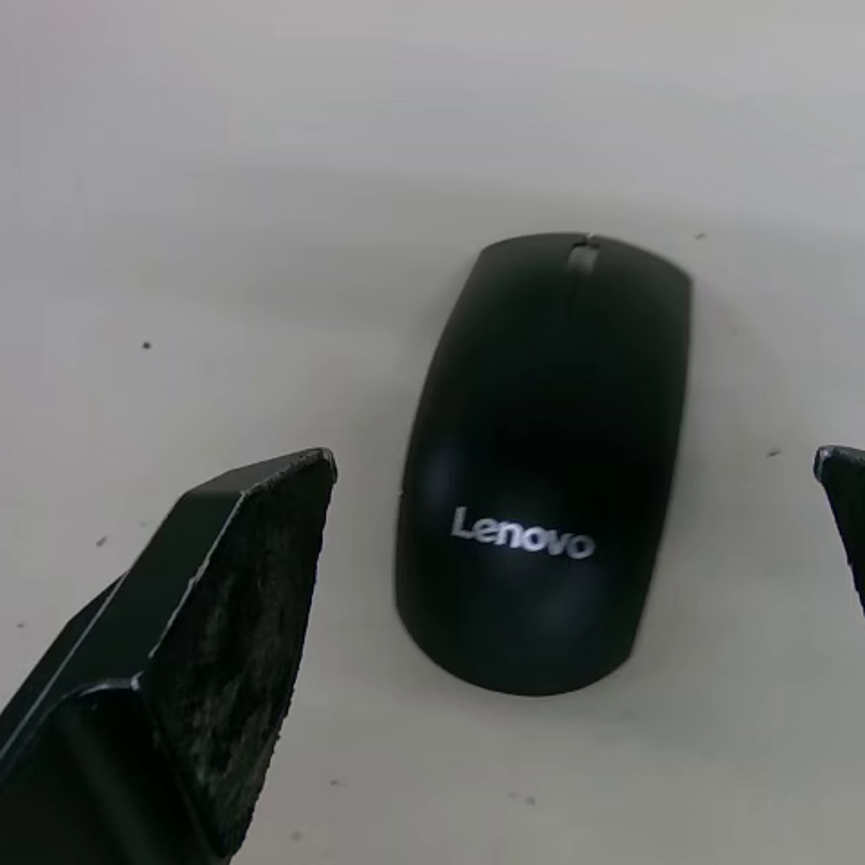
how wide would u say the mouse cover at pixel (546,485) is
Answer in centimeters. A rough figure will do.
about 5 centimeters

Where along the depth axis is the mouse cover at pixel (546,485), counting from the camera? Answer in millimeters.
about 131 millimeters

